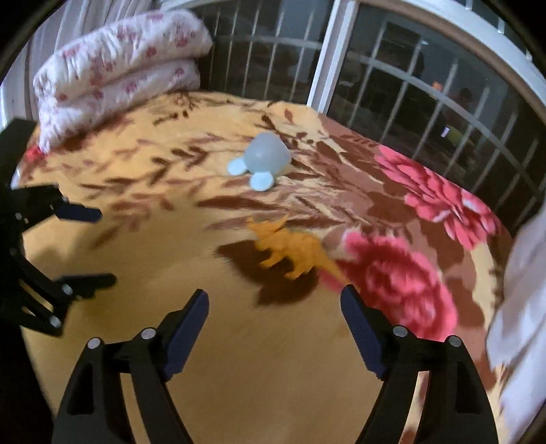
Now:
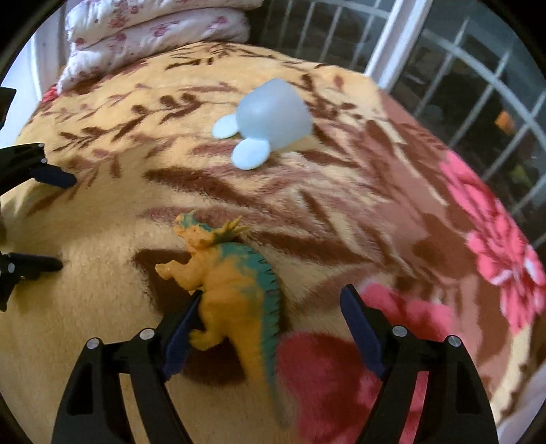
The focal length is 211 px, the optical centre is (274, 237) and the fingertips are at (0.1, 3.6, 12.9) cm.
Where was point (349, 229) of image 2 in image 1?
[328, 210]
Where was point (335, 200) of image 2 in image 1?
[315, 197]
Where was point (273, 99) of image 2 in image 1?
[267, 145]
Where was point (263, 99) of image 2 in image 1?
[260, 146]
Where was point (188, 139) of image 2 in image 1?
[215, 178]
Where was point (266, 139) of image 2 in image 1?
[268, 171]
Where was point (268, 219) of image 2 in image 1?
[286, 213]
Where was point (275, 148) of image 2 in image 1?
[273, 175]
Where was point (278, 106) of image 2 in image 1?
[272, 150]
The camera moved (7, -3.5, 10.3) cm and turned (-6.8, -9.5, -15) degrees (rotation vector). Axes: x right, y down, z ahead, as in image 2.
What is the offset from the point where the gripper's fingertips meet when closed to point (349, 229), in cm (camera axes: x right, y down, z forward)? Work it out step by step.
Match in image 1: (328, 210)
Lens distortion: small
Without the rotation = (328, 210) rotated by (6.8, 9.5, 15) degrees = (378, 203)
Shift in x = 378 - 349 = 29 px
Pixels from centre = 378 - 274 = 104 px
Depth = (focal length * move right - pixels from centre * move ahead) / shift = (211 * 7 - 104 * 10.3) / 29 = (1477 - 1071.2) / 29 = 405.8 / 29 = 14.0 cm
Right of the camera ~ 5.3 cm
Down from the camera ~ -0.5 cm
Offset = (right, down, depth) - fingertips = (5.3, -0.5, 14.0) - (0.1, 3.6, 12.9) = (5.2, -4.1, 1.1) cm
Between the fingers? no
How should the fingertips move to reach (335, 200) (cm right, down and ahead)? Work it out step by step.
Match in image 1: (315, 197)
Lens distortion: small
Without the rotation = (315, 197) rotated by (6.8, 9.5, 15) degrees = (368, 186)
Shift in x = 368 - 335 = 33 px
Pixels from centre = 368 - 274 = 94 px
Depth = (focal length * move right - pixels from centre * move ahead) / shift = (211 * 7 - 94 * 10.3) / 33 = (1477 - 968.2) / 33 = 508.8 / 33 = 15.4 cm
Right of the camera ~ 4.7 cm
Down from the camera ~ -2.8 cm
Offset = (right, down, depth) - fingertips = (4.7, -2.8, 15.4) - (0.1, 3.6, 12.9) = (4.6, -6.4, 2.5) cm
Between the fingers? no
